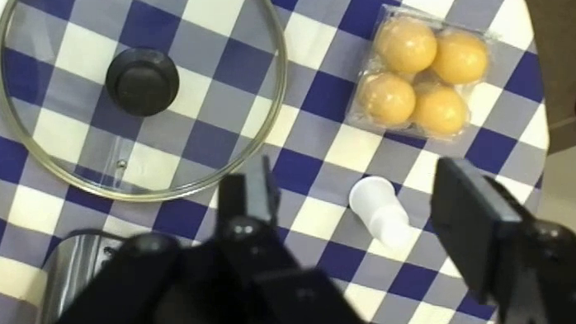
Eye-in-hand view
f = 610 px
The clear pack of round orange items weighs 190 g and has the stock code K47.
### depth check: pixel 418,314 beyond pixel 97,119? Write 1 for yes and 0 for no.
1

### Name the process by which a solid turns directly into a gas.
The process is called sublimation.

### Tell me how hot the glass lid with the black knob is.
Can't tell from the photo.

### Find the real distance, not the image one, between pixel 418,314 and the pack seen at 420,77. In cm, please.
28.8 cm

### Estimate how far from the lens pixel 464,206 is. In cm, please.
15.8 cm

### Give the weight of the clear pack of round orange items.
190 g.

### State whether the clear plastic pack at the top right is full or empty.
Full.

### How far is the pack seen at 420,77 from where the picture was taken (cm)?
52.2 cm

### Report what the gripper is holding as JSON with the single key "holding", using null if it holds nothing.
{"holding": null}

